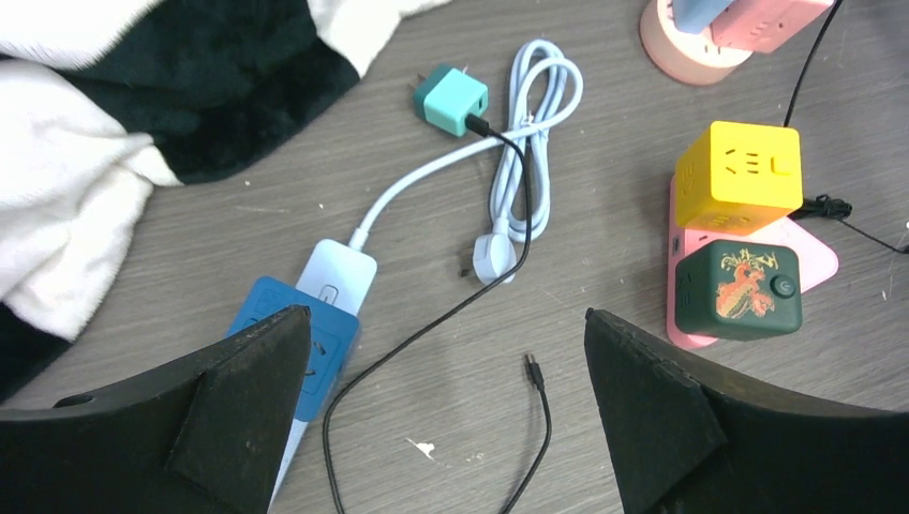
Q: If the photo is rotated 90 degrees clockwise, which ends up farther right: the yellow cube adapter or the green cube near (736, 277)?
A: the yellow cube adapter
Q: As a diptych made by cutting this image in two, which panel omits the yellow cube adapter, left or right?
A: left
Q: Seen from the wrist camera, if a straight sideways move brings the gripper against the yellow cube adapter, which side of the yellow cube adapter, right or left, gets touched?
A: left
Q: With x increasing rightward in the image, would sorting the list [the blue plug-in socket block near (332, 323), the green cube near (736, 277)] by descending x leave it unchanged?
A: no
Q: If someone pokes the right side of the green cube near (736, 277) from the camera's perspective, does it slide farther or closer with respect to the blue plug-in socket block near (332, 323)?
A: closer
